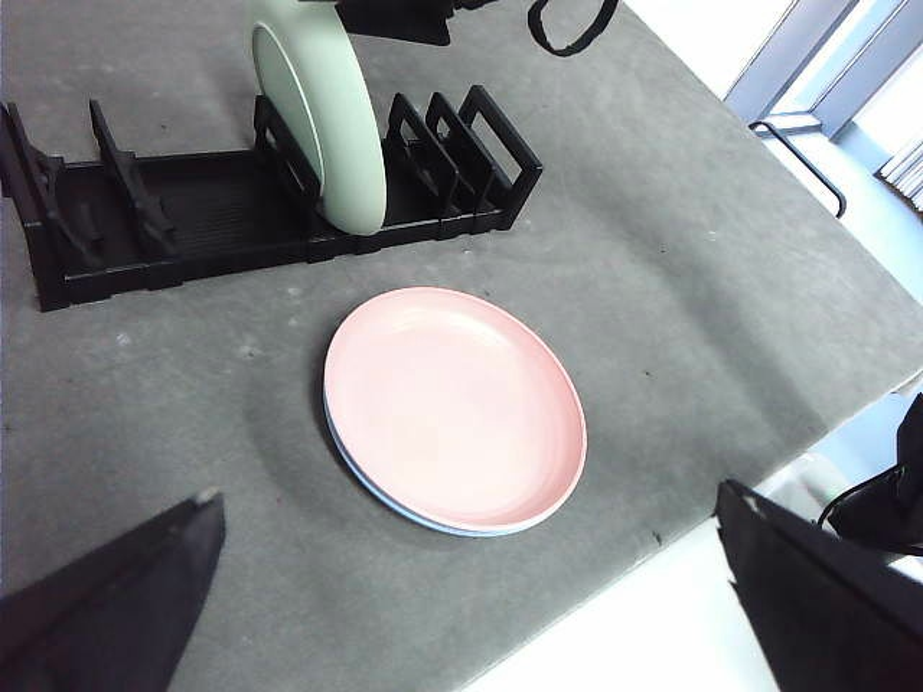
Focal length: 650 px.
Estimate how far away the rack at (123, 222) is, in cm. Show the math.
Real span ≈ 13.4 cm
Edge pixels: (258, 97), (287, 263)
Span in the image = √((287 − 258)² + (263 − 97)²) = 169 px
Distance from the camera = focal length × real span ÷ span in the image = 650 × 13.4 ÷ 169 = 51.5 cm
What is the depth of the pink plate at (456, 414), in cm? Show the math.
Real span ≈ 19.9 cm
Edge pixels: (340, 329), (570, 491)
Span in the image = √((570 − 340)² + (491 − 329)²) = 281 px
Distance from the camera = focal length × real span ÷ span in the image = 650 × 19.9 ÷ 281 = 46.0 cm
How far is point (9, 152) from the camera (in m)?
0.40
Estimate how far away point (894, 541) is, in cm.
52.8
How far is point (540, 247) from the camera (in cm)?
66.0
